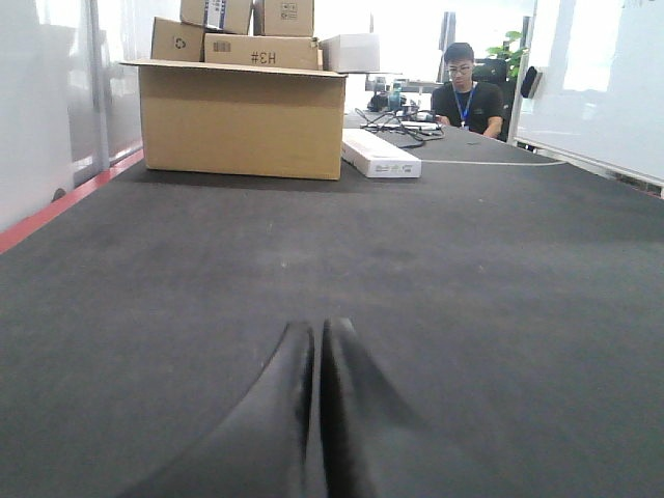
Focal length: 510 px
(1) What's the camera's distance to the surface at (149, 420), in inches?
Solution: 15.1 inches
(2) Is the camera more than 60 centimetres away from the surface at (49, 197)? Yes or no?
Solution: yes
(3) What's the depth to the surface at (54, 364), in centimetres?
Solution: 44.4 centimetres
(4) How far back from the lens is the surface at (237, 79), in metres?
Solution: 1.115 metres
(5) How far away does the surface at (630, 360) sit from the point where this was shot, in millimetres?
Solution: 503 millimetres
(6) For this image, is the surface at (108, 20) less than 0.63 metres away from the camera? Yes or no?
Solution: no
